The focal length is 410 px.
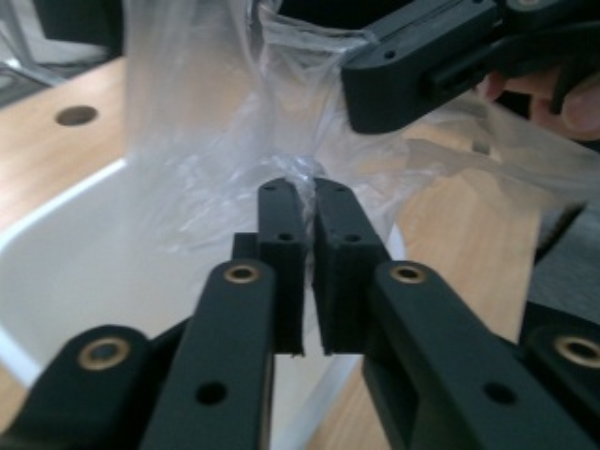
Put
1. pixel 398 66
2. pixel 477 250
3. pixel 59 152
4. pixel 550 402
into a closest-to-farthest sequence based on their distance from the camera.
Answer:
1. pixel 550 402
2. pixel 398 66
3. pixel 477 250
4. pixel 59 152

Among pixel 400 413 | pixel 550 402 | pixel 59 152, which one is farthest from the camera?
pixel 59 152

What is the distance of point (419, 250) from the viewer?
370mm

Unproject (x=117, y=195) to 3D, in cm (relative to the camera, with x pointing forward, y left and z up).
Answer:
(17.4, 8.0, 1.3)

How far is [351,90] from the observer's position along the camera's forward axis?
11.1 centimetres

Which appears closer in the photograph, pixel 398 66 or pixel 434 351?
pixel 434 351

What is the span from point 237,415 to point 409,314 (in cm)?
3.1

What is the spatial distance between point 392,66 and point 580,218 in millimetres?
1647

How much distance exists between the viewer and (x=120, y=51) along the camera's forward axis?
5.686ft

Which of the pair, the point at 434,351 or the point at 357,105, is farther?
the point at 357,105

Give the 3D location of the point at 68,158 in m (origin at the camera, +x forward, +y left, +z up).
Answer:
(0.422, 0.249, 0.072)

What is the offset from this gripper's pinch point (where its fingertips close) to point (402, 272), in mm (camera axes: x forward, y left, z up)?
(-29, -21, -14)

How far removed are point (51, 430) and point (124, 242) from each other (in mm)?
153

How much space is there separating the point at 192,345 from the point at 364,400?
9.42 inches

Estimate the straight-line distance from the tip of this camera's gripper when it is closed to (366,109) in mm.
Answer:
33

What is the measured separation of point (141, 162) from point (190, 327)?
5.31 inches

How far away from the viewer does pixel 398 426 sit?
0.07 metres

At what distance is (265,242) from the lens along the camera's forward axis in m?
0.08

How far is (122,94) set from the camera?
52.6cm

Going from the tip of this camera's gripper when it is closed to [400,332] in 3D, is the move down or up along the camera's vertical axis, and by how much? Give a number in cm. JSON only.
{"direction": "down", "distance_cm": 2.1}

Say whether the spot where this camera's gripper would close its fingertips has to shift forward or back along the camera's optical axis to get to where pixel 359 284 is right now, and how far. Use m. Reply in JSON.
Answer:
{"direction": "back", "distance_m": 0.023}

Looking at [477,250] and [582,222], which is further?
[582,222]

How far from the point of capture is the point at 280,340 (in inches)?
3.47

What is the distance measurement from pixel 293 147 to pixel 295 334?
67mm

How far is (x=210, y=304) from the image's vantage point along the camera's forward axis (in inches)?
2.60

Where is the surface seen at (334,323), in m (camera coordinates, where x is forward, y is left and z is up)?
(0.088, -0.007, -0.021)

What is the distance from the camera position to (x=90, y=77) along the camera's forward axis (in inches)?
21.87
